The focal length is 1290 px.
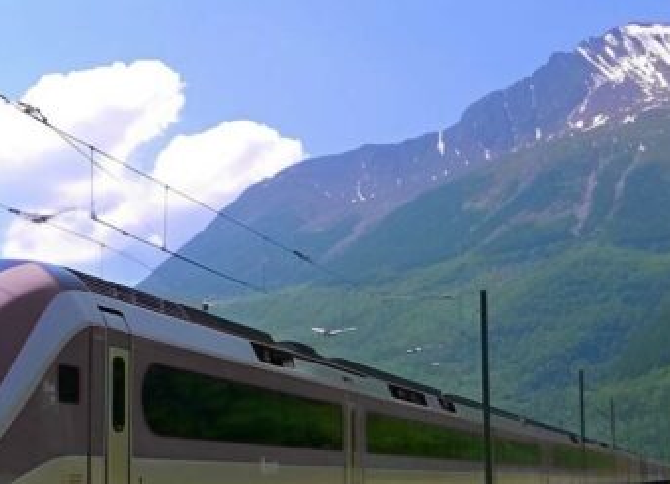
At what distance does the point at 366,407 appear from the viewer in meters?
31.1

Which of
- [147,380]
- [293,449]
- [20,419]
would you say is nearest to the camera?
[20,419]

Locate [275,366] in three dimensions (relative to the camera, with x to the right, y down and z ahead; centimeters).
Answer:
(-116, 243, 2496)

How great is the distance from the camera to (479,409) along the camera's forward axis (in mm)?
46768

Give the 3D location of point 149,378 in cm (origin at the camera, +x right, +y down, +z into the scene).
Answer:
(-273, 201, 1875)

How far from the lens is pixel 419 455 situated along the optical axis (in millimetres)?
36451

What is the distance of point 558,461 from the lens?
6274 cm

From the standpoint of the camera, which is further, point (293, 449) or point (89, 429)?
point (293, 449)

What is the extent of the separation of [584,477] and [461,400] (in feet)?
100

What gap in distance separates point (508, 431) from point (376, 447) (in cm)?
1928

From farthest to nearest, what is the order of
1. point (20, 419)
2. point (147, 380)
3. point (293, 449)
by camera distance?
point (293, 449) > point (147, 380) > point (20, 419)

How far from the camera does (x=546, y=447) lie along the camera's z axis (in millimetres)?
59120

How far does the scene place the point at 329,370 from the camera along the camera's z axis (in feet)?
93.7

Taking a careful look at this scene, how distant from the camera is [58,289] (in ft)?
54.6

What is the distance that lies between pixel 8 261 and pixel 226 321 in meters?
6.77

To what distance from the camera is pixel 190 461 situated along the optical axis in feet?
65.7

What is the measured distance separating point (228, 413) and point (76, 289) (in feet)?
17.8

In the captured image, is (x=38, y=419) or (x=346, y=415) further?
(x=346, y=415)

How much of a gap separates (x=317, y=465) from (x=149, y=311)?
8.41m

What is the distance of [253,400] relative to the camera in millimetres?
23180

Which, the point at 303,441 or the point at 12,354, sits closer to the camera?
the point at 12,354

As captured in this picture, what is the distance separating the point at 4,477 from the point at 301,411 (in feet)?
37.8

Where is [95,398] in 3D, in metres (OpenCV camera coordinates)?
(-3.21, 2.10, 17.07)
